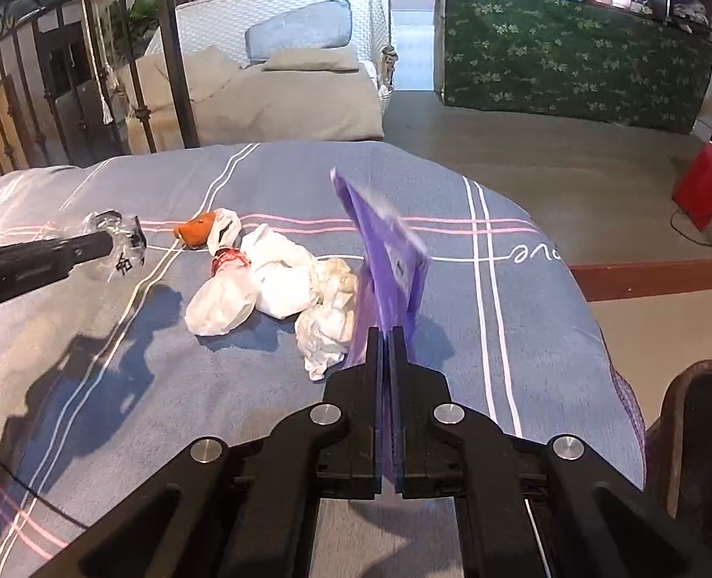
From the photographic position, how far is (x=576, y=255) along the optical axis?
1014 mm

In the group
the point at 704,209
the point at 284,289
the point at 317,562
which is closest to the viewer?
the point at 317,562

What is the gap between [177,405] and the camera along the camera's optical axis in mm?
236

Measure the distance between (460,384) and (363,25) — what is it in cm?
169.8

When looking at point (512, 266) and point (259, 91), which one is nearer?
point (512, 266)

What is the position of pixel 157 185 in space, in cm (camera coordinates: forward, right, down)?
(47.5, -28.3, -13.7)

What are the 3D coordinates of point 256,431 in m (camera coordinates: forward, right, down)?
(0.221, -0.062, 0.089)

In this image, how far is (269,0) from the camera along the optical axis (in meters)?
1.34

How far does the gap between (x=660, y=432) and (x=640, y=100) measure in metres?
2.37

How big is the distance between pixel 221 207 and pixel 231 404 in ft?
0.83

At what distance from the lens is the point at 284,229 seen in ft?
1.22

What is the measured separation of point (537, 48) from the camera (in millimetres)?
1585

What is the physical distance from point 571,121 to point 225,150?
2004mm

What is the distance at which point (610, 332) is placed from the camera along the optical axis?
956mm

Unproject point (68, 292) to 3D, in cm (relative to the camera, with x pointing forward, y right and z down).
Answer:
(32.4, -30.7, 1.3)

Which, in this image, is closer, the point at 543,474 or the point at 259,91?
the point at 543,474

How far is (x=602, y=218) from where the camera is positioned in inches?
44.31

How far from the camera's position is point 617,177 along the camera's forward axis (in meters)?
1.32

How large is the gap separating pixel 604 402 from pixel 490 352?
0.283 ft

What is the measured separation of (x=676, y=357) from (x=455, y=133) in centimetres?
136.7

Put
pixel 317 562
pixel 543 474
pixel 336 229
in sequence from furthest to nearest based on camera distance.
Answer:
pixel 336 229
pixel 317 562
pixel 543 474

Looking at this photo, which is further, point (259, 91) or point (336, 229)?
point (259, 91)

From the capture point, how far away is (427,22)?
6.275 ft
